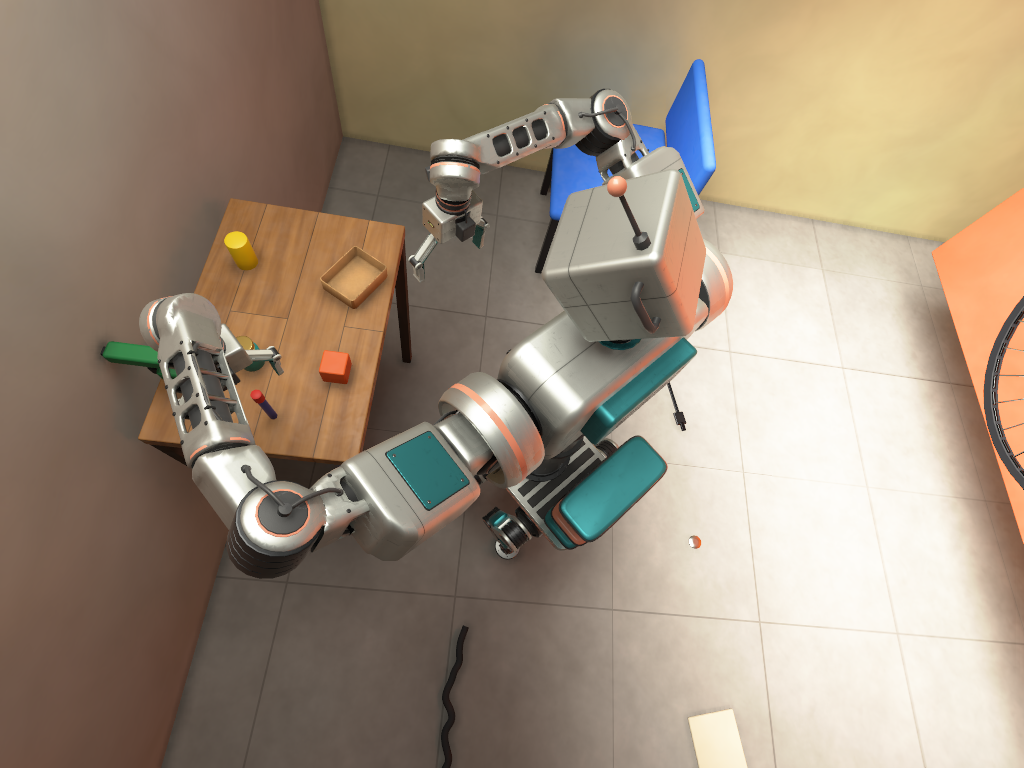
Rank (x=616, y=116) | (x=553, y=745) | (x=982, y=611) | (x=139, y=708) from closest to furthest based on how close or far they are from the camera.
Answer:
(x=616, y=116), (x=139, y=708), (x=553, y=745), (x=982, y=611)

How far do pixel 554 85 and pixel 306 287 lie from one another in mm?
1644

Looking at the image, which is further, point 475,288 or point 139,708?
point 475,288

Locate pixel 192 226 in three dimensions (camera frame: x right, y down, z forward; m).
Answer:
(-0.847, -0.417, 1.364)

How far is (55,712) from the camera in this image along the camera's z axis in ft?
3.552

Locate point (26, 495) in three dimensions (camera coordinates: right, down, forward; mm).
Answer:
(-880, 202, 933)

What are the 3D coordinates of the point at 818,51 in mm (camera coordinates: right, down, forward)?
(1256, -1362, 2110)

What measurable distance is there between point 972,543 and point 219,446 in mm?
3004

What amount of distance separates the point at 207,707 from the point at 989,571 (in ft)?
10.303

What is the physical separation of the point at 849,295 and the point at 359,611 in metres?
2.845

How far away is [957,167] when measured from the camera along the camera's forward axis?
2.569 m

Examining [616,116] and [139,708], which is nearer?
[616,116]

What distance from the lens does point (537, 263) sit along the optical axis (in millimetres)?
2454

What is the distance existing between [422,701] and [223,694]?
2.109ft

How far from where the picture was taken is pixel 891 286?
9.332 ft

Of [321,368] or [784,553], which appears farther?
[784,553]

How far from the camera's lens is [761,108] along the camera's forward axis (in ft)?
7.736

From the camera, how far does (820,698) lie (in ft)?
6.391

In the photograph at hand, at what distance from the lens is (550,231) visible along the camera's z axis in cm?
223.6

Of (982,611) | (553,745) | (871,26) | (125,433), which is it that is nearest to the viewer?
(125,433)

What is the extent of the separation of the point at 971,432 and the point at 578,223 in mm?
2865

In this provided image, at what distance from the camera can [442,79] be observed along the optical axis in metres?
2.344

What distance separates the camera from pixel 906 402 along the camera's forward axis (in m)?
2.550
